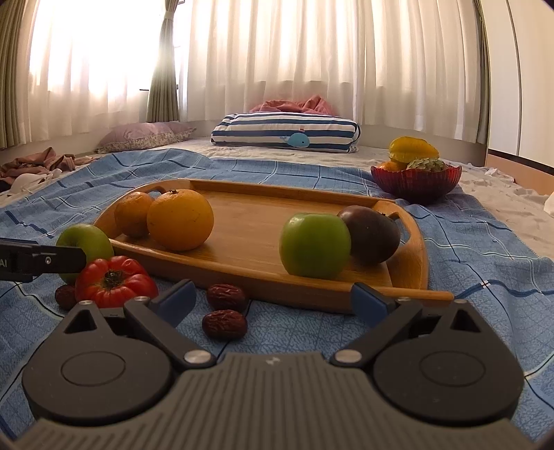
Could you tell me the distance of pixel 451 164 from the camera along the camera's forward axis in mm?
1024

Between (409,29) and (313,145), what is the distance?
1.172m

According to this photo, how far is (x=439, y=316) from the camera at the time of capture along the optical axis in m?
0.070

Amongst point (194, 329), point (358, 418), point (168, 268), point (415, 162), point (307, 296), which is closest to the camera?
point (358, 418)

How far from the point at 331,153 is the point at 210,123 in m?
1.056

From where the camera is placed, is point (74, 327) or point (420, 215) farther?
point (420, 215)

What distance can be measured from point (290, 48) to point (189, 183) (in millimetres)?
1502

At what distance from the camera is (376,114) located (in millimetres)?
1455

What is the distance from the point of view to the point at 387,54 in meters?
1.294

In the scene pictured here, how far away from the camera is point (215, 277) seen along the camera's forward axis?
19.0cm

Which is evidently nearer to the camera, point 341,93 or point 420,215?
point 420,215

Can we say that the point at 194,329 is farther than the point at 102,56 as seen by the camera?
No

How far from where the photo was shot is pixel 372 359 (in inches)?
2.19

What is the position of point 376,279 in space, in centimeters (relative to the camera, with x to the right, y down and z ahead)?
(9.0, 5.2, 21.1)

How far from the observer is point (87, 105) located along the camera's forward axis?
1081mm

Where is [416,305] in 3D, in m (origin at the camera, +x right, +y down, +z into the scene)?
(0.051, 0.030, 0.078)

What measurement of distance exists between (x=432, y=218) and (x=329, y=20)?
5.312 ft

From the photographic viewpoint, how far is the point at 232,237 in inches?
10.95

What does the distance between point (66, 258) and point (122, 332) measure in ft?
0.380

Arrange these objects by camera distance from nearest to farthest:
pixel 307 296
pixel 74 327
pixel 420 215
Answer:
pixel 74 327 → pixel 307 296 → pixel 420 215

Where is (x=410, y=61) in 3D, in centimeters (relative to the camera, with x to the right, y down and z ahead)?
(88.5, -102.7, 126.3)

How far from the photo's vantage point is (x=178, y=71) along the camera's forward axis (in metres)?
1.617

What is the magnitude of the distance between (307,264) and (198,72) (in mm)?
1905
